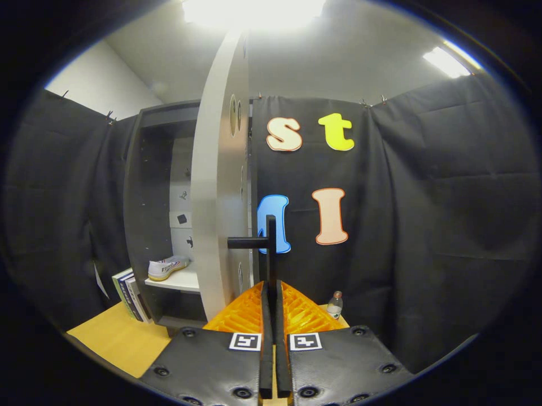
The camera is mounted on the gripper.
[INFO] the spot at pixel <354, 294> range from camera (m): 0.284
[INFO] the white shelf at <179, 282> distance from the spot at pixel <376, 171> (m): 0.350
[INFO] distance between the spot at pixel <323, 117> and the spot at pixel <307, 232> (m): 0.235
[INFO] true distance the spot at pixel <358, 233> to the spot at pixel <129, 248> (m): 0.325
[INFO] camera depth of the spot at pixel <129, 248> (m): 0.131
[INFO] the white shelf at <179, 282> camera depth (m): 0.150
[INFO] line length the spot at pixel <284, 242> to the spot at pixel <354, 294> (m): 0.185
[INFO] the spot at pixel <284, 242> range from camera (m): 0.284
